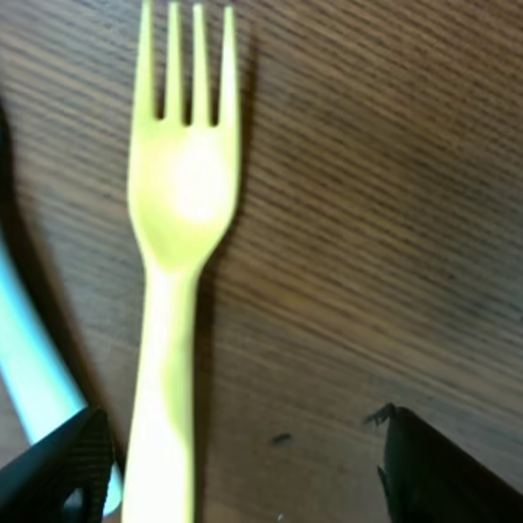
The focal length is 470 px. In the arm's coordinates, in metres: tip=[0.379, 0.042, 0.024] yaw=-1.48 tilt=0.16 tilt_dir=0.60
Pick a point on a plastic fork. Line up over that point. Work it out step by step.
Plastic fork: pixel (183, 183)
Going straight down, the gripper lands at: (257, 345)
Error right in the picture ≈ -0.017 m
Error up in the picture ≈ 0.045 m
Picture right, in the arm's axes = (cos(yaw), sin(yaw)) = (cos(-1.48), sin(-1.48)) = (0.091, -0.996)
Picture up, in the arm's axes = (-sin(yaw), cos(yaw)) = (0.996, 0.091)
Move = error right · picture right + error up · picture up = -0.017 · (0.091, -0.996) + 0.045 · (0.996, 0.091) = (0.043, 0.021) m
New position = tip + move = (0.379, 0.042) + (0.043, 0.021) = (0.422, 0.063) m
Distance to move = √(0.043² + 0.021²) = 0.048 m
Lined up to begin with (within 0.02 m)? 0.048 ≥ 0.02, so no
